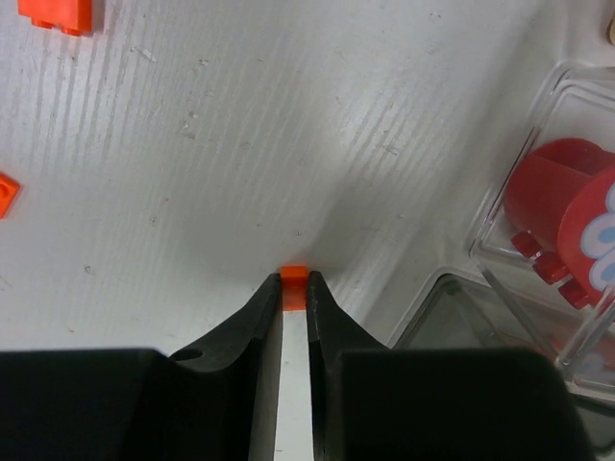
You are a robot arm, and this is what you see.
[INFO] larger camera distance the spot at pixel [336, 45] or the spot at pixel [398, 332]: spot at pixel [398, 332]
[INFO] 3D dist the spot at pixel [184, 25] to the spot at pixel [336, 45] (centimetres): 5
[INFO] far object the spot at pixel [407, 146] vs the spot at pixel [465, 286]: spot at pixel [465, 286]
[INFO] viewer distance to the spot at pixel [282, 240] (centimetres): 14
